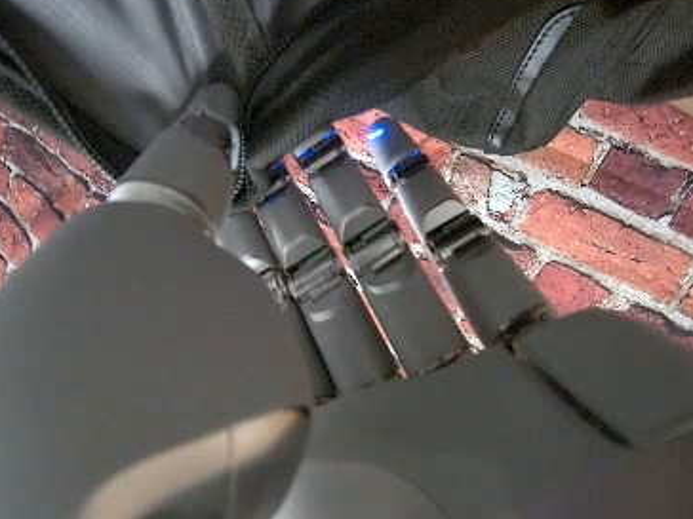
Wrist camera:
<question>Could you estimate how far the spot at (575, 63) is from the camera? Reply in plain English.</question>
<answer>The z-distance from the camera to the spot at (575, 63) is 17.8 cm.</answer>
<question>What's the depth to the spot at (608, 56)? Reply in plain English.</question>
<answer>From the viewpoint of this photo, the spot at (608, 56) is 17.1 cm away.</answer>
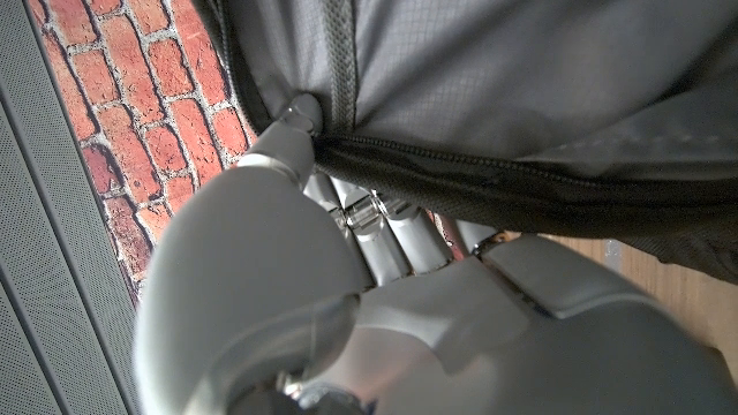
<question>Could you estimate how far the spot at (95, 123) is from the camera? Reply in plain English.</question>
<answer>The z-distance from the camera to the spot at (95, 123) is 50.9 cm.</answer>
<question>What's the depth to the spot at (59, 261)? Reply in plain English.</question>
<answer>From the viewpoint of this photo, the spot at (59, 261) is 106.6 cm away.</answer>
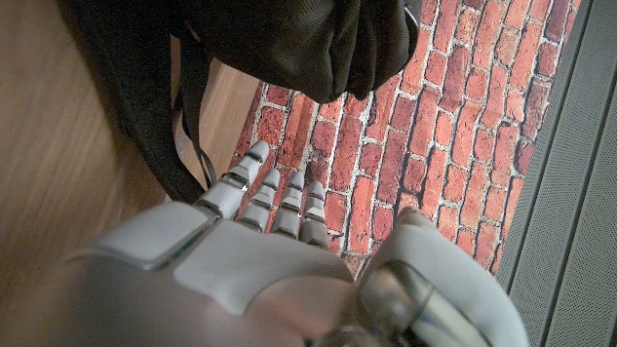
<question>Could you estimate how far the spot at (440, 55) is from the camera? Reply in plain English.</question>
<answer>The z-distance from the camera to the spot at (440, 55) is 62.8 cm.</answer>
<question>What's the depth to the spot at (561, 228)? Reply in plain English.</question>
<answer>From the viewpoint of this photo, the spot at (561, 228) is 109.1 cm away.</answer>
